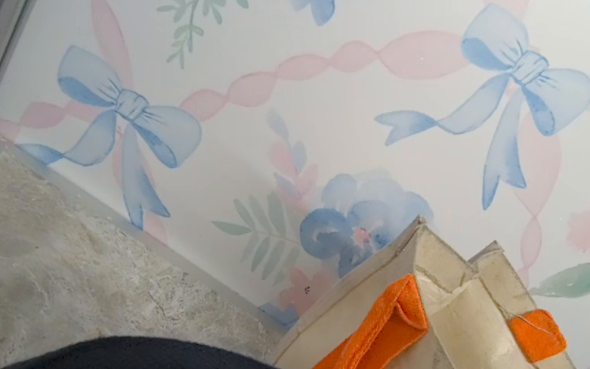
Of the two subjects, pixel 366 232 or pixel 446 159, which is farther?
pixel 366 232

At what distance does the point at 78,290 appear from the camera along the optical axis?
1.472 feet

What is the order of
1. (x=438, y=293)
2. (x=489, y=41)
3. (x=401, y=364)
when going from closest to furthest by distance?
(x=401, y=364), (x=438, y=293), (x=489, y=41)

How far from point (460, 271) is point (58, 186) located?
394 mm

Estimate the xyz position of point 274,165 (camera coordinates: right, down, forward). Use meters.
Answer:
(-0.019, -0.016, 0.536)

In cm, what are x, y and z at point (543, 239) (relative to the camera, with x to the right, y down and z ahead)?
(28.2, 5.9, 54.9)

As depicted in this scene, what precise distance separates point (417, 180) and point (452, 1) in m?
0.165

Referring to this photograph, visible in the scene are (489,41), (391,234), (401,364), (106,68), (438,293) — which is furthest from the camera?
(391,234)

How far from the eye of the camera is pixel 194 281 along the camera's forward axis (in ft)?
1.794

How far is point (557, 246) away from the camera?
551mm

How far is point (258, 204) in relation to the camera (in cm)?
55.6

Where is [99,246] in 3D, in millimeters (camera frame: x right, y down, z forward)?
(-185, 58, 498)

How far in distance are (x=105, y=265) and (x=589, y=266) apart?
0.525 m

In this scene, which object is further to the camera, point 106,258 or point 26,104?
point 26,104

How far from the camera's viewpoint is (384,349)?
0.975 feet

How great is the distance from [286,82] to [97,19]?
0.582ft

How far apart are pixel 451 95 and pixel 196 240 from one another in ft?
1.022

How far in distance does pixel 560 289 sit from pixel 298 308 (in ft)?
1.030

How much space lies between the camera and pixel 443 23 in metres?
0.467

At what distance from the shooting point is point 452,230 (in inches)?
21.72

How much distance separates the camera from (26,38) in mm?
506

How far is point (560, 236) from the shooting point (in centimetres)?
54.7
